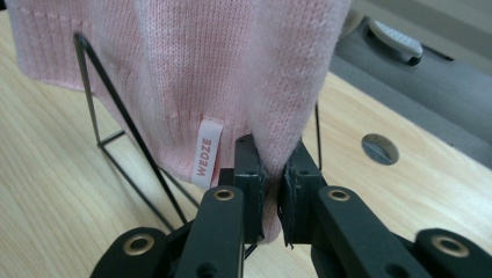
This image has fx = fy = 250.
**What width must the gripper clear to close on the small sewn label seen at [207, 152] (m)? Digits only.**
0.012

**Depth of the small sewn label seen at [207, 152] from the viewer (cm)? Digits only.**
13.8

